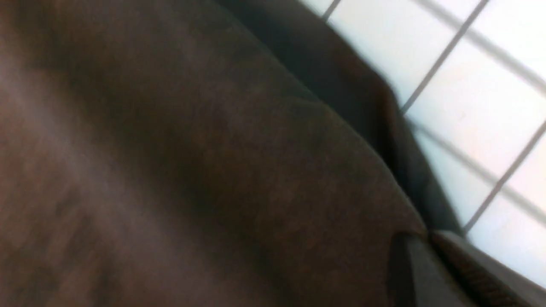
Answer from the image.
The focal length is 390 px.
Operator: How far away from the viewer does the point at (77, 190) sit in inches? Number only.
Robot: 6.7
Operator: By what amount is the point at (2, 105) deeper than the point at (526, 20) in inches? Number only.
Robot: 1.0
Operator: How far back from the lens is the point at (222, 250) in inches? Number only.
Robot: 6.3
